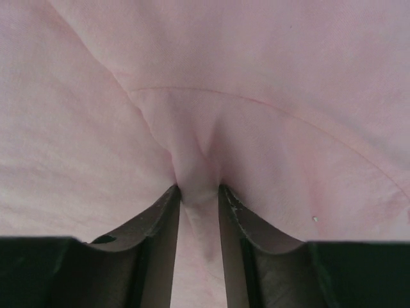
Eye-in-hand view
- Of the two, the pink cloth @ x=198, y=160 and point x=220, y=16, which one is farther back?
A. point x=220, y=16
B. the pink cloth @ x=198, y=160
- B
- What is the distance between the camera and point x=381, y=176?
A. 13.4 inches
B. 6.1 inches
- B
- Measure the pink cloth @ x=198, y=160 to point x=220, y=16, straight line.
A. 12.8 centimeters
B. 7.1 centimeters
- B
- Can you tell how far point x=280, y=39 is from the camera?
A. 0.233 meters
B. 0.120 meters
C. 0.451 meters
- B
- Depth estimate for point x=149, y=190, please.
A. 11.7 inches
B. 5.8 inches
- B
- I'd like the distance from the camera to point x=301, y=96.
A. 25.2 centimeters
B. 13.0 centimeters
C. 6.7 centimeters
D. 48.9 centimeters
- B
